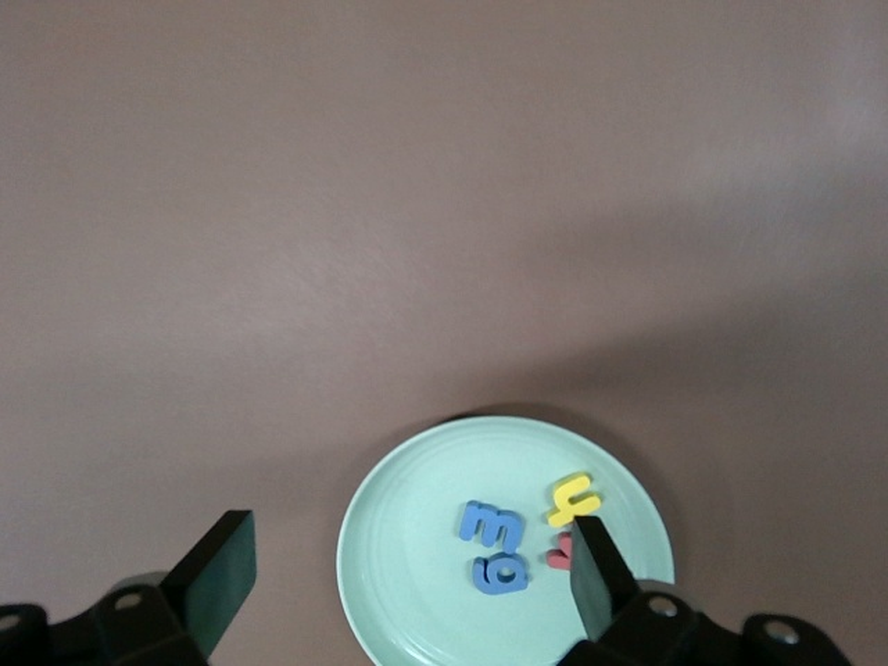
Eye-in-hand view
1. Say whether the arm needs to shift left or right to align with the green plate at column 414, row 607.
left
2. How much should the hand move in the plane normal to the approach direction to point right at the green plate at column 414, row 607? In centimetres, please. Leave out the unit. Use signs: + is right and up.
(-1.2, -12.9)
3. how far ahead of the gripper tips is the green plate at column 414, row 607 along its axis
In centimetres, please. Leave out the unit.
17.4
